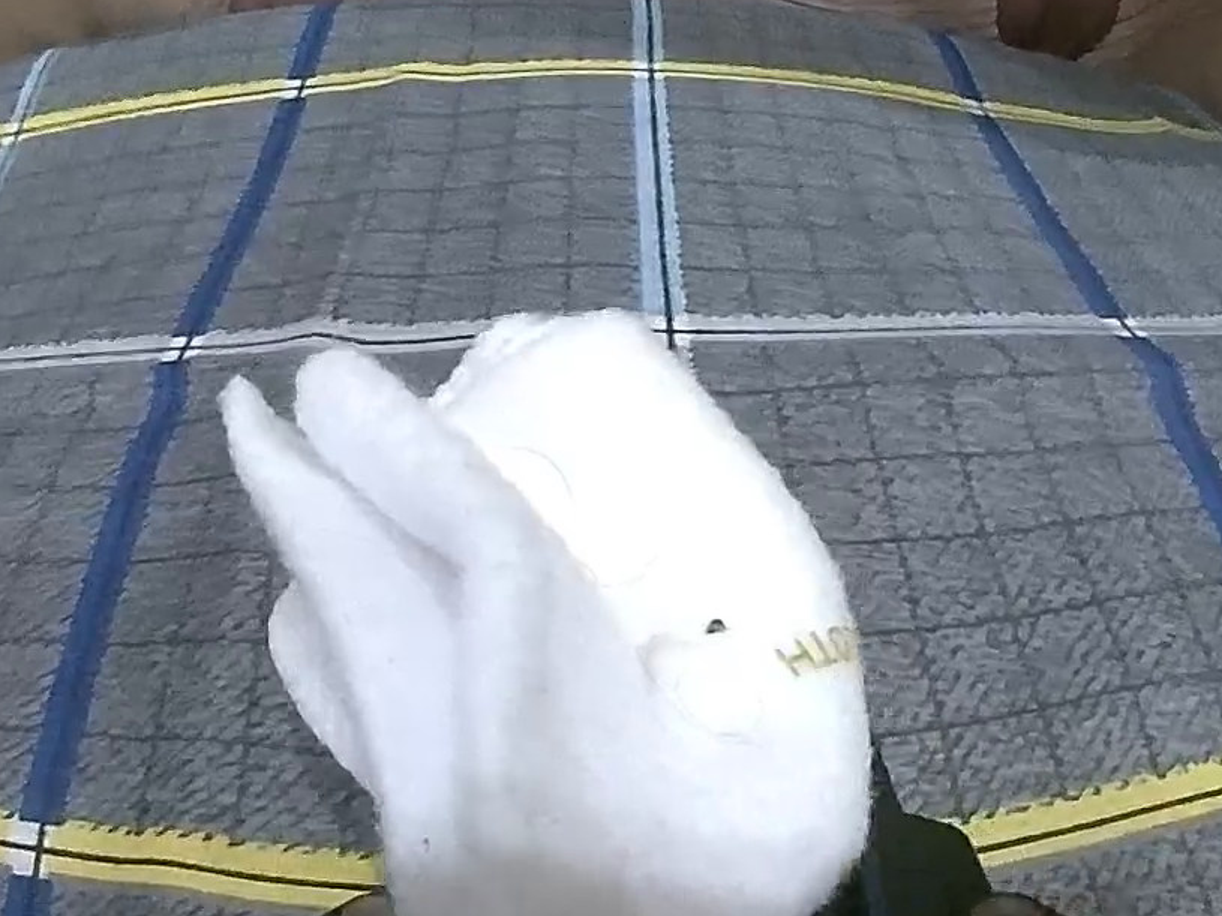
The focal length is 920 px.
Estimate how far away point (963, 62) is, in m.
0.275
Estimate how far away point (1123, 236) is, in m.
0.216
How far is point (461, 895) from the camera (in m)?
0.066
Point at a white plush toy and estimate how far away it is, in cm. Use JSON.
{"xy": [558, 618], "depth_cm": 7.5}
